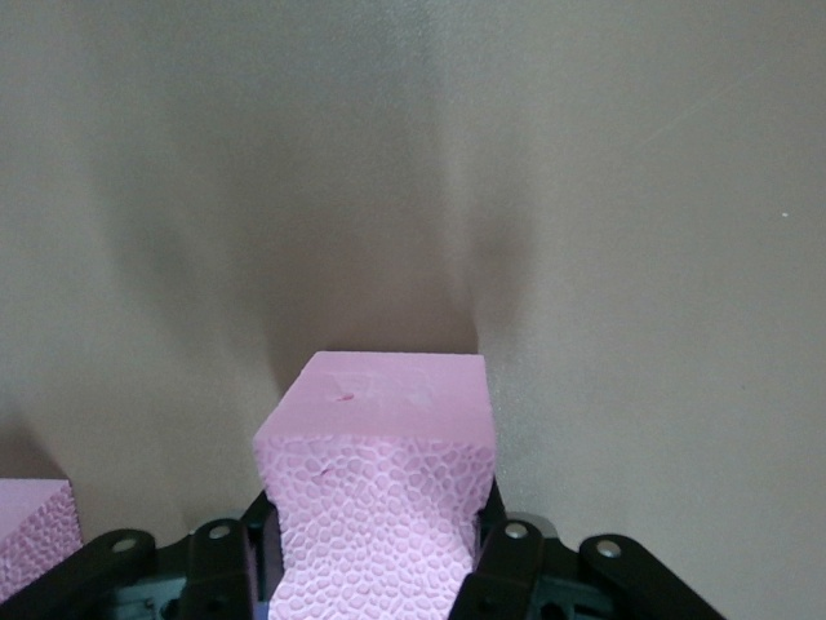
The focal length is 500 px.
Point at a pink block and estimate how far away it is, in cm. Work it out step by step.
Pixel: (377, 446)
Opposite edges: (265, 486), (489, 486)
Apparent span = 489 - 265 = 224 px
Real span: about 5.6 cm
Distance = focal length * real span / apparent span = 500 * 5.6 / 224 = 12.5 cm
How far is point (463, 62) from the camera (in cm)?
15.6
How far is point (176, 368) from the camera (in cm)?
18.3
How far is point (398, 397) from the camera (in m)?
0.140
